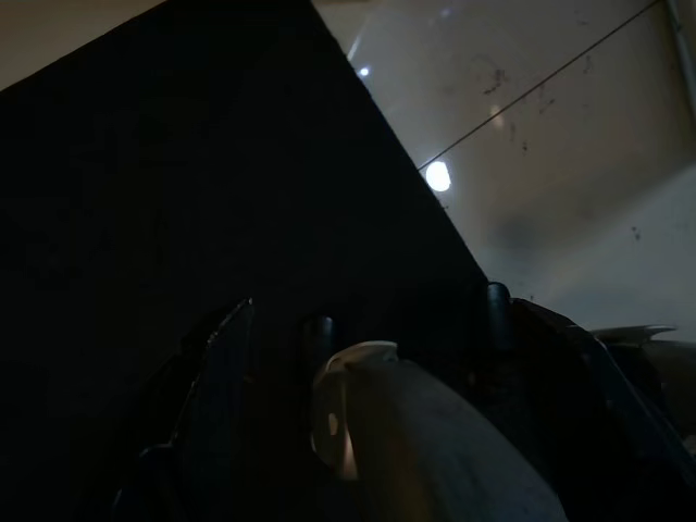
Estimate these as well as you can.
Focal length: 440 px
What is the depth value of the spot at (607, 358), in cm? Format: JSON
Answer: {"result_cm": 8.1}
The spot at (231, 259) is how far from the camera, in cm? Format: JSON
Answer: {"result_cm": 63.1}
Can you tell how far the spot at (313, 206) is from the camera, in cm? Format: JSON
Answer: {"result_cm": 65.1}
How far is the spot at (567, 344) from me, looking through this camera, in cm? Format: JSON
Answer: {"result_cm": 8.5}
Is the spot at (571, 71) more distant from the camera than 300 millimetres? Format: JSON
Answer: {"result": true}
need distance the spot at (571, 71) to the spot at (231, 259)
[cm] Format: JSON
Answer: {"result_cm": 59.0}
